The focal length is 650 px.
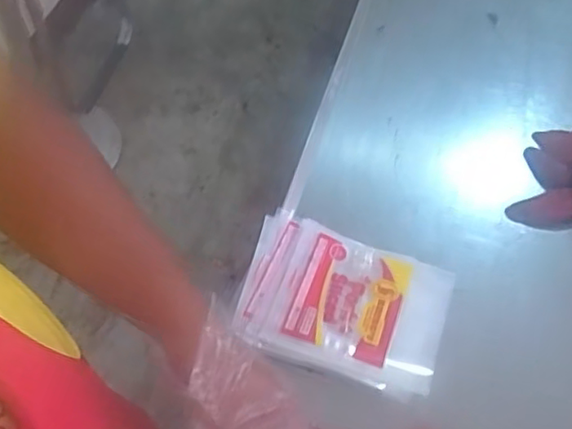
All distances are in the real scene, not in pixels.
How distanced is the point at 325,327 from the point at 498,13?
62.7cm

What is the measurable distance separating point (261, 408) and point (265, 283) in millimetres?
218

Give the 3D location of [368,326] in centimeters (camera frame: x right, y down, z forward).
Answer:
(8.8, 12.0, 70.3)

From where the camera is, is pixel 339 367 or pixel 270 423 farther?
pixel 339 367

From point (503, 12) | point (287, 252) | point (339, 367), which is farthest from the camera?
point (503, 12)

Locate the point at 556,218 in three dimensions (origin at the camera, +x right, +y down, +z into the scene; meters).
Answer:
(0.320, 0.005, 0.791)

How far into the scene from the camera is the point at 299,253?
739mm

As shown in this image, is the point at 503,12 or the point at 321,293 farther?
the point at 503,12

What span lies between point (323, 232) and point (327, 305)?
0.086 meters

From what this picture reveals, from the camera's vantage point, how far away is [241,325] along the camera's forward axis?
0.691 metres

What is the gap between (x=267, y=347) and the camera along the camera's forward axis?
2.237 ft

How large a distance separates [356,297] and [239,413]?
251 millimetres

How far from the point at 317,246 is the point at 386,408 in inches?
7.57

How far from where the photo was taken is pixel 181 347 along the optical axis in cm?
54.0

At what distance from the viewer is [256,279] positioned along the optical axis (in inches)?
28.36

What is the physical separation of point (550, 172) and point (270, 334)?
0.402 metres

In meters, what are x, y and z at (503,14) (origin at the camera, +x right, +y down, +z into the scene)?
(0.342, -0.315, 1.044)

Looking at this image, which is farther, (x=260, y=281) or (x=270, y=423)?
(x=260, y=281)

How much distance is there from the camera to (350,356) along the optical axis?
67.2cm

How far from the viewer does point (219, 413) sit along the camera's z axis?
0.497m

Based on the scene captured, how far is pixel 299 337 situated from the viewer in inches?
27.00

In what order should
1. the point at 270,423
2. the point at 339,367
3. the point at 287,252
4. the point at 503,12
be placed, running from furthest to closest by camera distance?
the point at 503,12 → the point at 287,252 → the point at 339,367 → the point at 270,423

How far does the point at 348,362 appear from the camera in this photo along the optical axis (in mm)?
669
